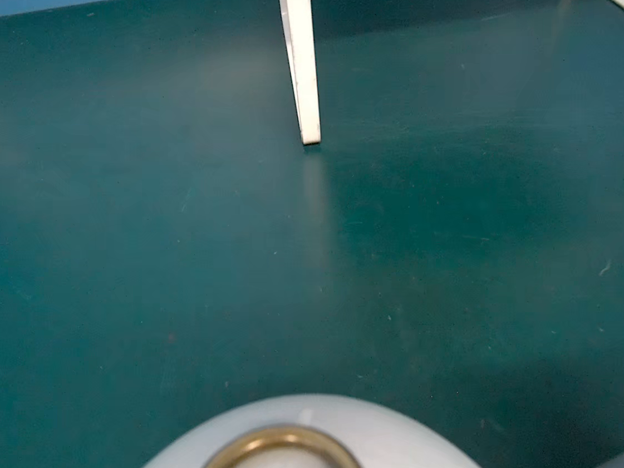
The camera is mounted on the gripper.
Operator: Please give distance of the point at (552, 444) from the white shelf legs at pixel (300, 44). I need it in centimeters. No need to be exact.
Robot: 21 centimeters
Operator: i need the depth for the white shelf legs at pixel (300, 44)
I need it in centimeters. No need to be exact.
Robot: 21 centimeters
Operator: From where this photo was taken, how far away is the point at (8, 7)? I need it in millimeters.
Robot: 471 millimeters
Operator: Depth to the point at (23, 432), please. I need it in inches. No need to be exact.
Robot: 6 inches
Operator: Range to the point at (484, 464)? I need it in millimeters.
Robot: 123 millimeters
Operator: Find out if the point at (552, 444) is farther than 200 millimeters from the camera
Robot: no
